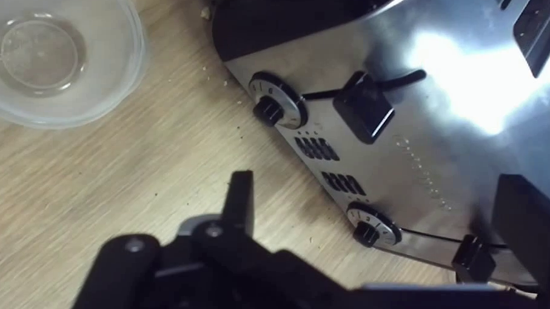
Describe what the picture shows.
A black gripper is over a wooden surface beside a shiny metal toaster, with a clear plastic container in the corner.
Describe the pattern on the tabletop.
Wood grain
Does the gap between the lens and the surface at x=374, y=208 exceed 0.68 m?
No.
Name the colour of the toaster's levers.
Black
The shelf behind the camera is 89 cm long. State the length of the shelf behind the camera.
89 cm
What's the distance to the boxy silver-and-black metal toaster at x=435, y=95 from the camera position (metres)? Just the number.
0.221
